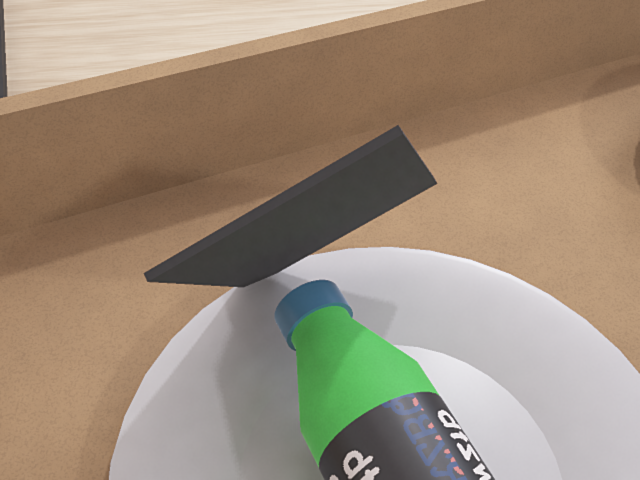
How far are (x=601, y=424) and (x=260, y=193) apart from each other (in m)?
0.20

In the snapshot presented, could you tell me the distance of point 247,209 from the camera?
39.1 centimetres

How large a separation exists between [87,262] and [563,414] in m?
0.23

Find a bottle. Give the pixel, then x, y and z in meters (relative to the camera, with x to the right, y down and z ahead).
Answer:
(367, 398), at (0.016, 0.054, 0.249)

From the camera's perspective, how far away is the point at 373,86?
0.41m

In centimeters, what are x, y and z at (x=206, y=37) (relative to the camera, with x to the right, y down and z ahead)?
(-7.8, -14.0, 50.2)

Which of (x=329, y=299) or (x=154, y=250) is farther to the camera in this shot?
(x=154, y=250)

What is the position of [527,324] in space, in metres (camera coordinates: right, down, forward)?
(0.094, 0.038, 0.331)

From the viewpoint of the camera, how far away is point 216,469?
0.939 feet

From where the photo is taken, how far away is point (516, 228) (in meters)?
0.39

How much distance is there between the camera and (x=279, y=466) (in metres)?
0.29

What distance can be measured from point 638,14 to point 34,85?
389 mm

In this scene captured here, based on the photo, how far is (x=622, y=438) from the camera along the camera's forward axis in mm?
295

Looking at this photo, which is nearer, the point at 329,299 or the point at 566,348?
the point at 329,299

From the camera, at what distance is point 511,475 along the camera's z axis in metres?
0.29

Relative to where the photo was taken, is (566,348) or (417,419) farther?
(566,348)

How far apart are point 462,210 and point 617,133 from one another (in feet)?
0.41

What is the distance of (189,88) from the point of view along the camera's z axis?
0.36m
